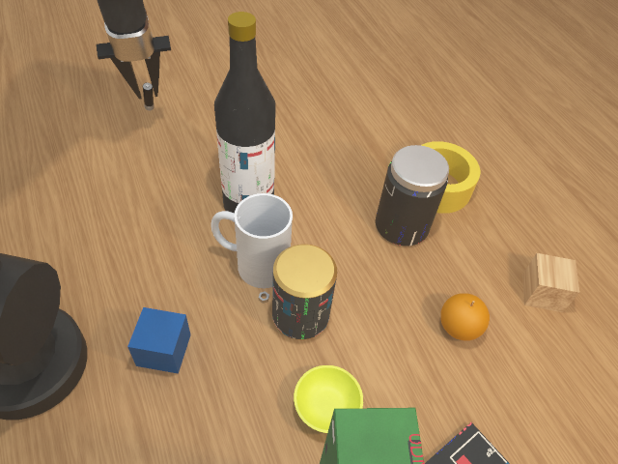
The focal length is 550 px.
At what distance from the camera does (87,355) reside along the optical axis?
2.177 ft

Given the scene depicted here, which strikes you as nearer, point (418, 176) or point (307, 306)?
point (307, 306)

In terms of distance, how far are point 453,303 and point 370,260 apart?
0.14 metres

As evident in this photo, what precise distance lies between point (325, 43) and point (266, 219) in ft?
1.70

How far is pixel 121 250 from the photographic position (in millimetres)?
764

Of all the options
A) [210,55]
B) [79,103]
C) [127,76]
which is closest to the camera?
[127,76]

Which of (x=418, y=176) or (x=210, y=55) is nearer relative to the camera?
(x=418, y=176)

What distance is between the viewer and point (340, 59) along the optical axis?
106.7 cm

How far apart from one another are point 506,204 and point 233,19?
508mm

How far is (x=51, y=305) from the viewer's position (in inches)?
22.45

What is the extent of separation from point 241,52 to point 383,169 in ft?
1.17

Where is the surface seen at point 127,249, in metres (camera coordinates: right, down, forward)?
(-0.251, 0.025, 0.766)

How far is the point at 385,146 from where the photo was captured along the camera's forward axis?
0.93 meters

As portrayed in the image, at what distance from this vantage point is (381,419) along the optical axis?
373mm

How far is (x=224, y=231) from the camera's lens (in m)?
0.80

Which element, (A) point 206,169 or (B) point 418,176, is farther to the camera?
(A) point 206,169

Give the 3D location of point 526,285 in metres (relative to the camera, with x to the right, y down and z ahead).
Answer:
(0.298, 0.073, 0.755)

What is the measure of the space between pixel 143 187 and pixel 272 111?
273 mm

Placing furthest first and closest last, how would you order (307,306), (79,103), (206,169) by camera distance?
(79,103), (206,169), (307,306)

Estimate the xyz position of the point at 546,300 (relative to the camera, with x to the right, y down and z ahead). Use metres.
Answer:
(0.314, 0.090, 0.732)

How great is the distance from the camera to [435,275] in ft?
2.53

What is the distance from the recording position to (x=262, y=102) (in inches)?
25.94

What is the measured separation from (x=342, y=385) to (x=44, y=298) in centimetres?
34.1
